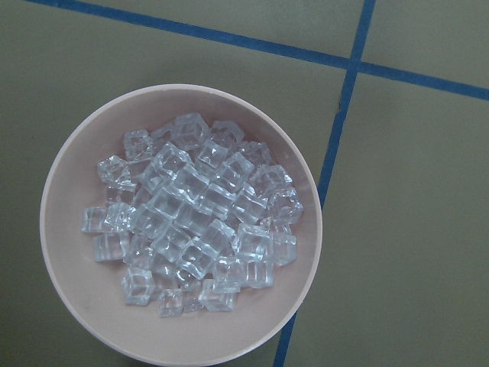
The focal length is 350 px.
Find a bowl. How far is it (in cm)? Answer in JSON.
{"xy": [202, 338], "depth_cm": 28.1}
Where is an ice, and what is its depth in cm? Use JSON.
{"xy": [138, 143], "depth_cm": 29.6}
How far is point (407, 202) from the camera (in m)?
0.332
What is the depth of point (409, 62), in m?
0.324
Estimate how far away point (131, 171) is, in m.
0.300
